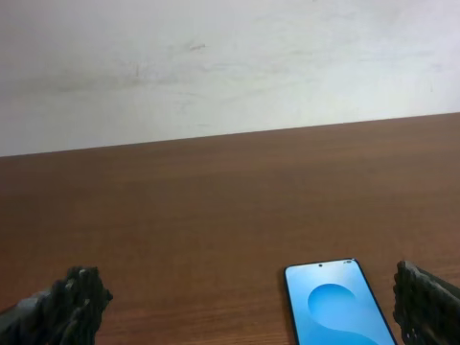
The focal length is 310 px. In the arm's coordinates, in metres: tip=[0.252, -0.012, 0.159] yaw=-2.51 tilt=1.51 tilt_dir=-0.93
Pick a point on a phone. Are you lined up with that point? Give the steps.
Phone: pixel (337, 315)
Going straight down, the gripper lands: below the picture
Gap right in the picture ≈ 0.061 m
Gap up in the picture ≈ 0.102 m
Picture right, in the arm's axes = (cos(yaw), sin(yaw)) = (cos(-2.51), sin(-2.51)) = (-0.807, -0.590)
Picture up, in the arm's axes = (-sin(yaw), cos(yaw)) = (0.590, -0.807)
Move = gap right × picture right + gap up × picture up = 0.061 × (-0.807, -0.590) + 0.102 × (0.590, -0.807) = (0.011, -0.118) m
Goal = tip + move = (0.252, -0.012) + (0.011, -0.118) = (0.263, -0.130) m
Length of the move = √(0.011² + (-0.118)²) = 0.119 m
Lined up (within 0.02 m)? 0.119 ≥ 0.02, so no
